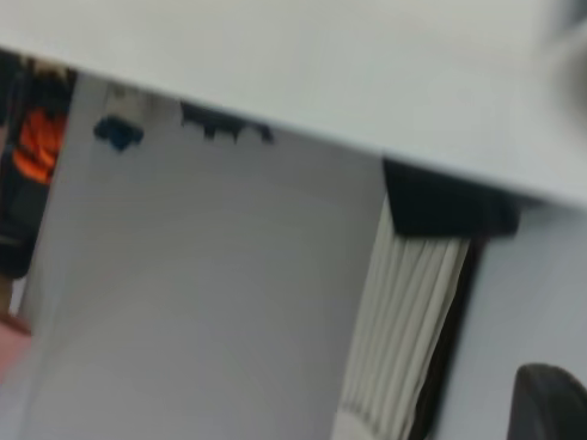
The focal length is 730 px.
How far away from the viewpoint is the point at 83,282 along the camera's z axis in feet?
4.451

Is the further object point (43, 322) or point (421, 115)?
point (43, 322)

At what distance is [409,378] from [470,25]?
782mm

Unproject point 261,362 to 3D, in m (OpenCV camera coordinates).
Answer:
(-0.060, 0.267, 1.358)

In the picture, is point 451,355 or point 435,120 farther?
point 451,355

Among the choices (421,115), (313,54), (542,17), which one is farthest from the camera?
(421,115)

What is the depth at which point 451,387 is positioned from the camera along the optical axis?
3.335 feet

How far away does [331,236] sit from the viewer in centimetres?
137.5

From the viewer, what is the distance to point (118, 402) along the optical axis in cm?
134.6

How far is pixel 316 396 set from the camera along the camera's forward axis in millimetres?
1358

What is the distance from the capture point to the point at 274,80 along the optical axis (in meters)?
0.521

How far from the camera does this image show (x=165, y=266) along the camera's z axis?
1.362 metres

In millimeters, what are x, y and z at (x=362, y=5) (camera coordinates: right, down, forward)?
(33, -101, 349)

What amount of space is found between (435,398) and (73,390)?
0.680 metres

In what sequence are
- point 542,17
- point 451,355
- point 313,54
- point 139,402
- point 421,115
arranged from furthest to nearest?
point 139,402, point 451,355, point 421,115, point 313,54, point 542,17

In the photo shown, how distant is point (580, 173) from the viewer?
1.680 ft

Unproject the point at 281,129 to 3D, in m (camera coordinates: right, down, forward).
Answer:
(-0.022, -0.169, 1.374)

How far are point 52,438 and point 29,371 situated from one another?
0.424ft

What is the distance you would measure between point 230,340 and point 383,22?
1.059 metres

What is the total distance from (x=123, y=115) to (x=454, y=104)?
0.988 metres

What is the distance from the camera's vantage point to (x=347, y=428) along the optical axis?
1109 mm

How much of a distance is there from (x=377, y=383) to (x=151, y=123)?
2.080 feet
